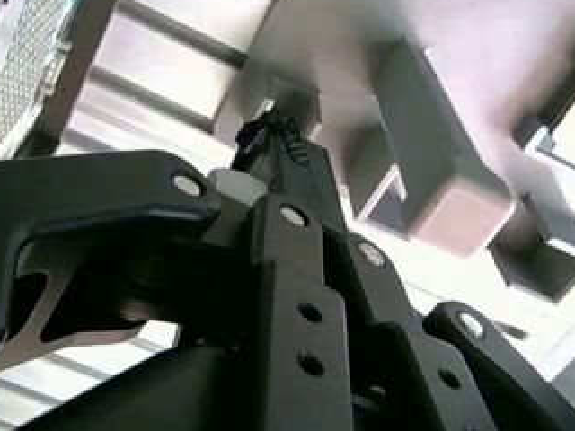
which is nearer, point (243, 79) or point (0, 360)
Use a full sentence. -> Between point (243, 79) and point (0, 360), the one that comes first in depth is point (0, 360).
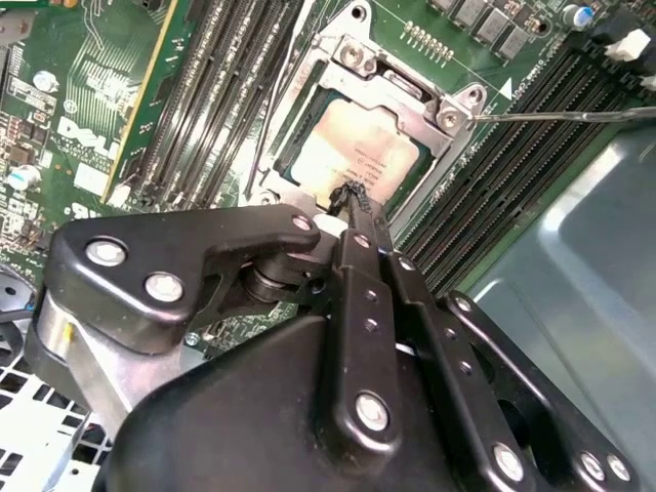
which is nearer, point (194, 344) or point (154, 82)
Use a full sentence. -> Between point (194, 344) and point (154, 82), the one that comes first in depth is point (154, 82).
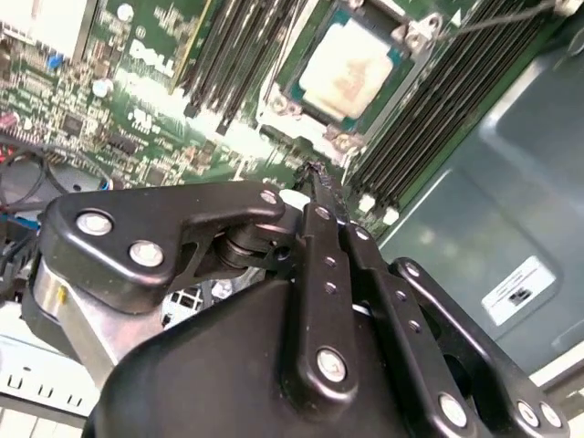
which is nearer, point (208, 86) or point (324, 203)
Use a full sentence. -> Between point (208, 86) and point (324, 203), the one that comes first in depth is point (324, 203).
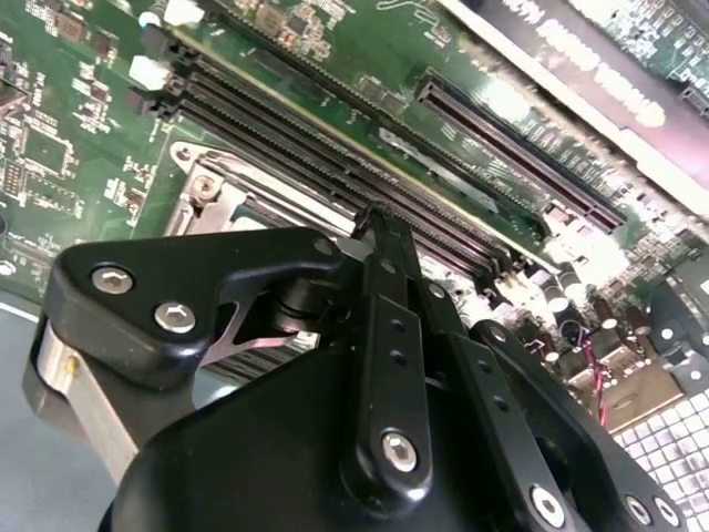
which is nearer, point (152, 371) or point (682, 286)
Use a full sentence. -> Between point (152, 371) and point (682, 286), the one that comes first in depth is point (152, 371).
